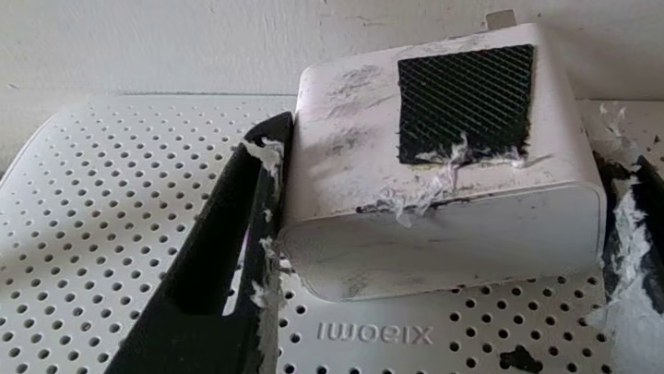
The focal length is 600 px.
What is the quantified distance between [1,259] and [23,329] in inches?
0.86

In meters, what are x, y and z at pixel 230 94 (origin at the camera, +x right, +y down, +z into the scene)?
(-0.029, -0.026, 0.173)

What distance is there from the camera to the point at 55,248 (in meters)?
0.141

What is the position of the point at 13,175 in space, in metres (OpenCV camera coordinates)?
(-0.083, -0.003, 0.164)

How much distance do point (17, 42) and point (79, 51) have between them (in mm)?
17

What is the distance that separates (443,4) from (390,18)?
0.014 meters

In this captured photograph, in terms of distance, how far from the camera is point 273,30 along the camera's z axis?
0.156 metres

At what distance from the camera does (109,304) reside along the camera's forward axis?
0.130 meters

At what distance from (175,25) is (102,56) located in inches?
1.04

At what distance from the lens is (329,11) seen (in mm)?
149

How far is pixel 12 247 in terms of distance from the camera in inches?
5.67

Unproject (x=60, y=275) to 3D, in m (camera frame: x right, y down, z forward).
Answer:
(-0.058, 0.019, 0.136)

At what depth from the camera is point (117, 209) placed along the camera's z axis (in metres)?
0.146

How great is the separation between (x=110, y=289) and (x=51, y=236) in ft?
0.077

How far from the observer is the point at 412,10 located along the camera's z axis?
5.74 inches

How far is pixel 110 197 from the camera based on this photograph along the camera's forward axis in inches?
5.88

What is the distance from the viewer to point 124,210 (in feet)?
0.480

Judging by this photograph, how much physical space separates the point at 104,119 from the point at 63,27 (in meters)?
0.026
